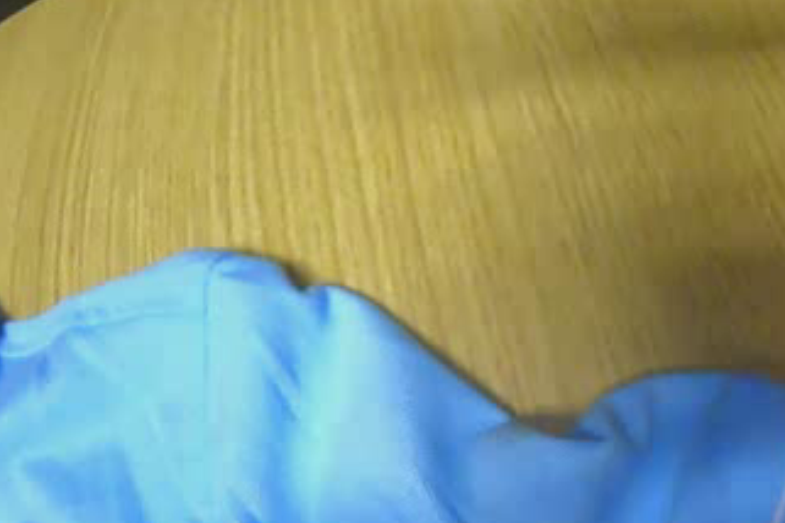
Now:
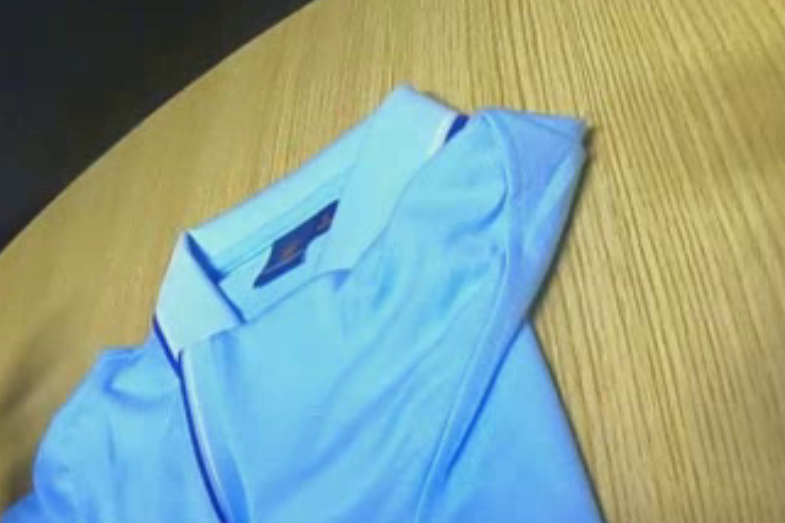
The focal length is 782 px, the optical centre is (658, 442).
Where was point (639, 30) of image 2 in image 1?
[178, 181]
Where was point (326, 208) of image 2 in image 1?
out of view
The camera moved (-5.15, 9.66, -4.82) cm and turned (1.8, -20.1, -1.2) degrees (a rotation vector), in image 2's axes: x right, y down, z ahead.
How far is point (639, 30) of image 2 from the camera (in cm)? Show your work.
Same point in image 1: (178, 181)
Lens distortion: too large to triangulate
Estimated depth ≈ 24.9 cm
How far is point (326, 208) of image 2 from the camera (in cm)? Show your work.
Same point in image 1: out of view, so can't triangulate
Estimated depth ≈ 27.1 cm
